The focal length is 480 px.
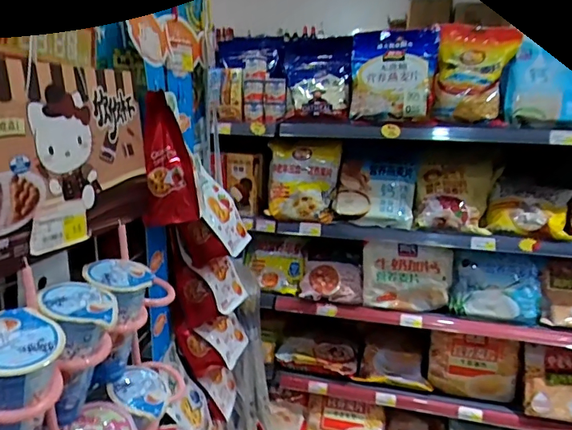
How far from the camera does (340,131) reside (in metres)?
1.619

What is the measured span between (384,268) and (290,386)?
0.614 metres

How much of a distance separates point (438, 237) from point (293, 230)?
497 millimetres

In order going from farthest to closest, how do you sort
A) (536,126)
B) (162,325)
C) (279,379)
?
(279,379)
(536,126)
(162,325)

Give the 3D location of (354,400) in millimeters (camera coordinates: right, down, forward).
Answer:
(255, 689, 1768)

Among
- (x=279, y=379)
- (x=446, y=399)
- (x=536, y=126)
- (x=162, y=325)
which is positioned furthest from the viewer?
(x=279, y=379)

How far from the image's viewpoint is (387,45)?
158.4 cm

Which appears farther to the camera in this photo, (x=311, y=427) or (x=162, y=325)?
(x=311, y=427)

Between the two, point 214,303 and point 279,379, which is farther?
point 279,379

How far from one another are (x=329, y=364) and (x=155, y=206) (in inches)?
55.10

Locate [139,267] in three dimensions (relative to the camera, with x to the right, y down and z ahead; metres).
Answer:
(-0.149, 0.053, 0.484)

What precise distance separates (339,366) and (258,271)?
0.468m

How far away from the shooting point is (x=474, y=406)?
1640mm

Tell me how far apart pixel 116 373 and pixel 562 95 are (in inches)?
59.84

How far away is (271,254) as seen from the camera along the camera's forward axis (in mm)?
1855

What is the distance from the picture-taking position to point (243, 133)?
1.658m

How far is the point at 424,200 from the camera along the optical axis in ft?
5.282

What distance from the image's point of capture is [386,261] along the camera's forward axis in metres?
1.651

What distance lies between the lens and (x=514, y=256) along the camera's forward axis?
147.8 cm

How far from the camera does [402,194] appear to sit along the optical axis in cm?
163.8

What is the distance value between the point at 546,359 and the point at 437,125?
83.9cm

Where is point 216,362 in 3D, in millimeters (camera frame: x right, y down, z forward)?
(-101, 215, 694)

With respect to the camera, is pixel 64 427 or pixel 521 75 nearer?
pixel 64 427
